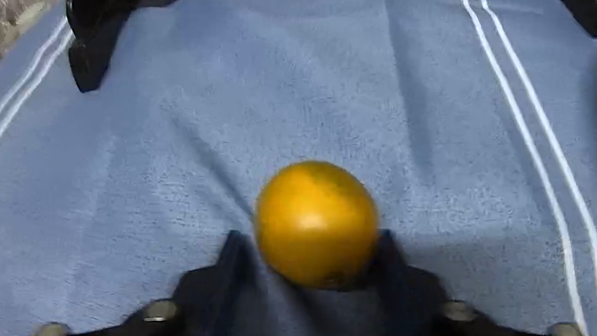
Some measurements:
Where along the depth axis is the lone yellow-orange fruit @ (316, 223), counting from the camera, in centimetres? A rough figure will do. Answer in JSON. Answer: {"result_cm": 10}
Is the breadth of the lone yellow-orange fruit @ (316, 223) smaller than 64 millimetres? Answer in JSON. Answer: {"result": true}
